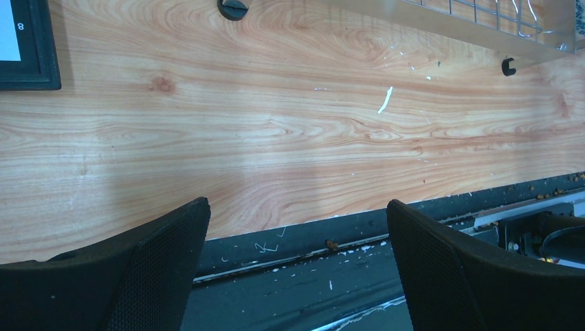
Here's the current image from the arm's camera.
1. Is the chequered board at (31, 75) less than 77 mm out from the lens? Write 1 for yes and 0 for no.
0
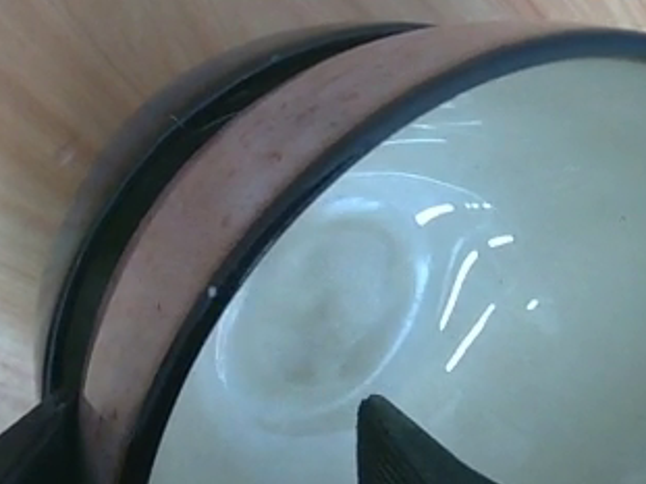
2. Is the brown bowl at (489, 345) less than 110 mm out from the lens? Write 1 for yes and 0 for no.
0
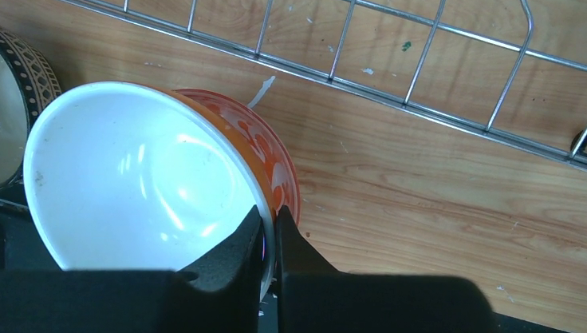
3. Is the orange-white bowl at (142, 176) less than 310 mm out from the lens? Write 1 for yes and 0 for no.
1
